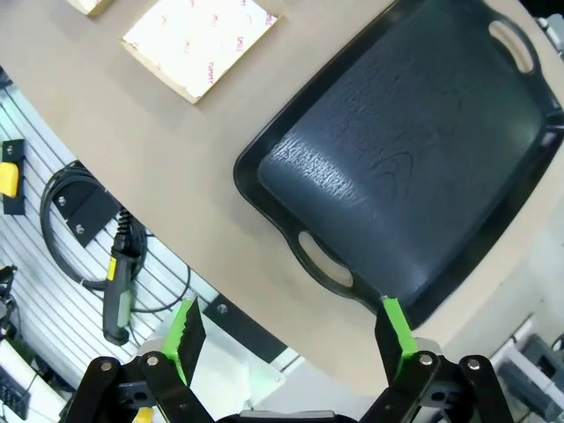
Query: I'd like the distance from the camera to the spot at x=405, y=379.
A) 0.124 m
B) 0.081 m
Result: B) 0.081 m
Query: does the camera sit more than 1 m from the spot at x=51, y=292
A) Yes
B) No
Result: B) No
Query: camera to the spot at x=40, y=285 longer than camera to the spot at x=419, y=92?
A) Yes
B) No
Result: A) Yes
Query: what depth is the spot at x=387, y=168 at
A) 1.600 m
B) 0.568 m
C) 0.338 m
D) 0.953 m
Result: C) 0.338 m
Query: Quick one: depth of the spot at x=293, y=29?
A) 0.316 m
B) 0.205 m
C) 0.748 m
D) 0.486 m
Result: A) 0.316 m
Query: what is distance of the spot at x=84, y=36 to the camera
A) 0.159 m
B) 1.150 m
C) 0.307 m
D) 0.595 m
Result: C) 0.307 m
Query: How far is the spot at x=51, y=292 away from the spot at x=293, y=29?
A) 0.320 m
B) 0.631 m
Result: B) 0.631 m
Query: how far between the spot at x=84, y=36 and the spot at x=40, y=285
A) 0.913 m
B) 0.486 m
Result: B) 0.486 m
